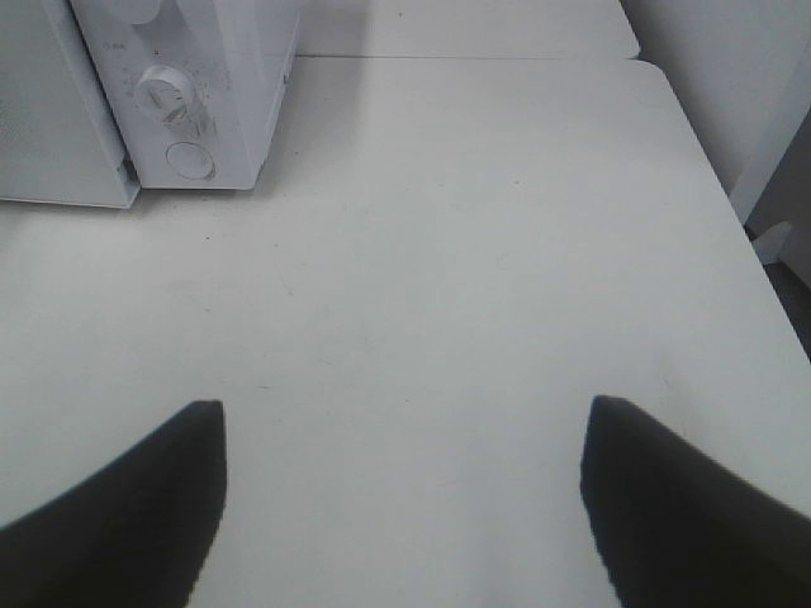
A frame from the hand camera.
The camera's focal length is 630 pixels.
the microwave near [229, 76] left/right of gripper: left
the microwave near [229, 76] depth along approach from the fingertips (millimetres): 370
